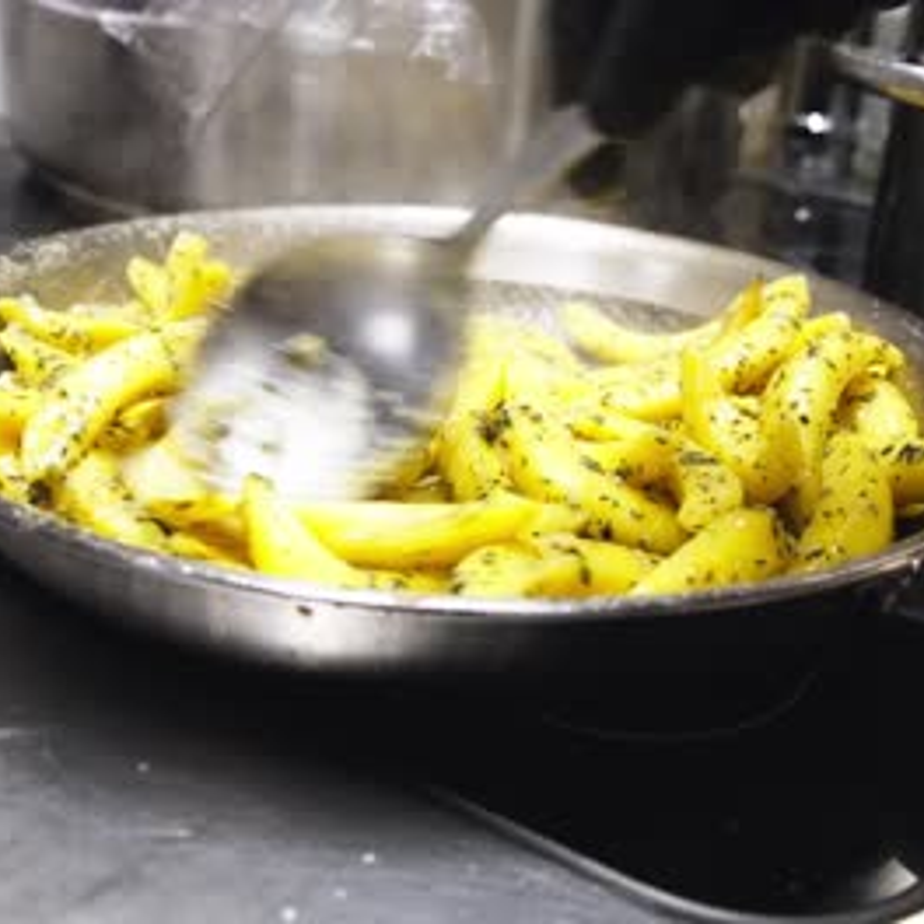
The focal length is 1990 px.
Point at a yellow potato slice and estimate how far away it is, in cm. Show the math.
Pixel: (722, 554)
Endpoints: (635, 589), (782, 530)
Apparent size = sqrt((782 - 635)^2 + (589 - 530)^2) = 158 px
Actual size ≈ 4.1 cm
Distance = focal length * actual size / apparent size = 1990 * 4.1 / 158 = 51.6 cm
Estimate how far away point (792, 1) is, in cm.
49.7
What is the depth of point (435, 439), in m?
0.572
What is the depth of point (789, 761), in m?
0.502
